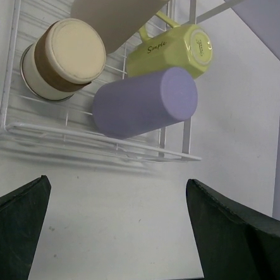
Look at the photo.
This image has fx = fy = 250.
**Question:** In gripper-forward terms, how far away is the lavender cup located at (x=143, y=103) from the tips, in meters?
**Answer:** Approx. 0.138 meters

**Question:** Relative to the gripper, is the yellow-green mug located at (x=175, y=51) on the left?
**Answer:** No

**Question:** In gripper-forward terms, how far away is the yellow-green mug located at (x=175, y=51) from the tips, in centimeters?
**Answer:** Approx. 22.1 centimeters

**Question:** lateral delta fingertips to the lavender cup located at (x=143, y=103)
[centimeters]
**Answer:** Right: 2.3 centimeters

